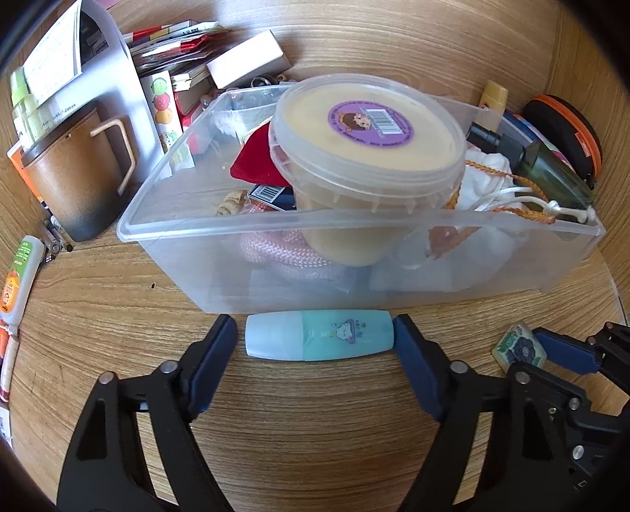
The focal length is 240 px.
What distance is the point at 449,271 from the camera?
0.084m

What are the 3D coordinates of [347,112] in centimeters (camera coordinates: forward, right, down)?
(6.4, 0.9, -4.5)

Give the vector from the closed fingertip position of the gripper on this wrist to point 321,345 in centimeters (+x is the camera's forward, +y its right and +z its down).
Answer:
(-3.3, 0.2, 0.1)

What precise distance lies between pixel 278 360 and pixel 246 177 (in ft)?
0.303

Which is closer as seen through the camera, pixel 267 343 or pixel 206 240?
pixel 206 240

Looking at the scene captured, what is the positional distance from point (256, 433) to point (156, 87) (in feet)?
0.757

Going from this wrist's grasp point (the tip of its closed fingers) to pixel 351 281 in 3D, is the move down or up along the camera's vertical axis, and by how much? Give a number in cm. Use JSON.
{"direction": "up", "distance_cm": 2.7}

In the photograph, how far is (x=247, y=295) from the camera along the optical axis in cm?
9.5

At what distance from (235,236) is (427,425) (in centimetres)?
10.7

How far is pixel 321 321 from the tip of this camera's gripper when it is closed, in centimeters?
3.0

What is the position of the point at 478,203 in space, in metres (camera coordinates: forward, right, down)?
(0.080, 0.065, -0.023)

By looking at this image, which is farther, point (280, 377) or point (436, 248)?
point (280, 377)

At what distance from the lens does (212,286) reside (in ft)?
0.286

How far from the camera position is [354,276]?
0.085 m

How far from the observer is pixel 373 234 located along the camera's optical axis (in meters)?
0.063

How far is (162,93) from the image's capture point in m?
0.127

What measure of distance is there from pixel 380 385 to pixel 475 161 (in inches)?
4.49

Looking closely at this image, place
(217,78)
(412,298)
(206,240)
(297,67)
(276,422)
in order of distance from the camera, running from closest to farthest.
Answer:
(206,240) < (276,422) < (412,298) < (217,78) < (297,67)

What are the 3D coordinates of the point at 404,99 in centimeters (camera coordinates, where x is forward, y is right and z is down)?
(6.8, 3.1, -5.7)

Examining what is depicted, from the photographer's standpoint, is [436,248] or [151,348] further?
[151,348]

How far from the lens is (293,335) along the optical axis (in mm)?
98

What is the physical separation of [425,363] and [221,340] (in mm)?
79

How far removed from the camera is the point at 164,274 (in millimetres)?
127

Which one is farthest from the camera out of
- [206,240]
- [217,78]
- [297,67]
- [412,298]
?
[297,67]

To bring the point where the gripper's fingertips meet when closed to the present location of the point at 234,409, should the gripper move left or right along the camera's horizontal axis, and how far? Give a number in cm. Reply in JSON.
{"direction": "left", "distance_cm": 3.6}

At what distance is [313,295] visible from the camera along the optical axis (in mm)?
98

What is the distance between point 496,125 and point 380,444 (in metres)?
0.253
